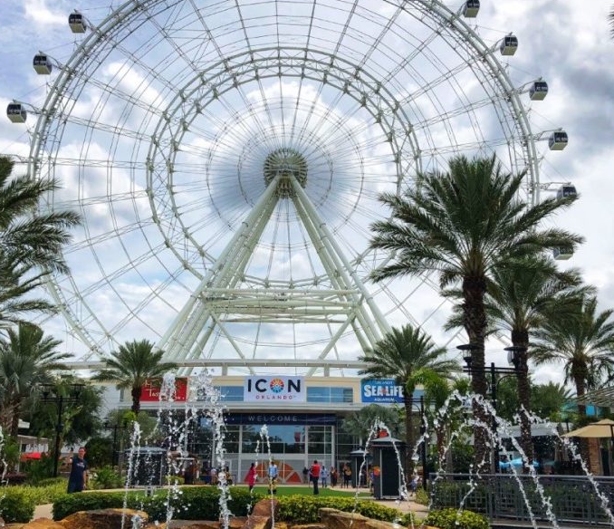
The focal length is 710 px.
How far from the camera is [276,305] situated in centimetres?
4456

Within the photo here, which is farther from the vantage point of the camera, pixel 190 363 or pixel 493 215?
pixel 190 363

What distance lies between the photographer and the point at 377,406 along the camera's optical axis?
4381 cm

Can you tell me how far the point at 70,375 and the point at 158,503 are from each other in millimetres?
27609

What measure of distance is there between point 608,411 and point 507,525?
20151mm

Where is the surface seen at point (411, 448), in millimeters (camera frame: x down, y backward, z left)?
(7876, -30442, -4472)

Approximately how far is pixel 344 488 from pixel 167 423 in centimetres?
1417

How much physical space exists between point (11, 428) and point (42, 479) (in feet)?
17.2

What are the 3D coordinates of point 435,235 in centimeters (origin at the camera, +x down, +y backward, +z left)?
(-81, -2020, -363)

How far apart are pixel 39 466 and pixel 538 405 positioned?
3764cm

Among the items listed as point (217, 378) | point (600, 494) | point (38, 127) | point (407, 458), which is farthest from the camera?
point (217, 378)

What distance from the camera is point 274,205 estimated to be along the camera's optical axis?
4487 centimetres

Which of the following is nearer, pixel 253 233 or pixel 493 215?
pixel 493 215

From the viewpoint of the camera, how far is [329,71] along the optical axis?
144ft

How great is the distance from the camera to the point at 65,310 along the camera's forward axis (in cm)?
4166

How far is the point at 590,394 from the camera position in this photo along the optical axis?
1048 inches

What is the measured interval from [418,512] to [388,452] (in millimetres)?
5603

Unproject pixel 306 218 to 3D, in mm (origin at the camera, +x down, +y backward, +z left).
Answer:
(-2826, -44139, 24)

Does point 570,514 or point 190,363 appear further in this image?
point 190,363

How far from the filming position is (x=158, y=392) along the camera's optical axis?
4476 centimetres

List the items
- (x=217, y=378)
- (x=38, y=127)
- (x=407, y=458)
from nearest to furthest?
(x=407, y=458) < (x=38, y=127) < (x=217, y=378)

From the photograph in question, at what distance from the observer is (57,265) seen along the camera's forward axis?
21.7 meters

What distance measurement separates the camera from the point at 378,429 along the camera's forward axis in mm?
42684
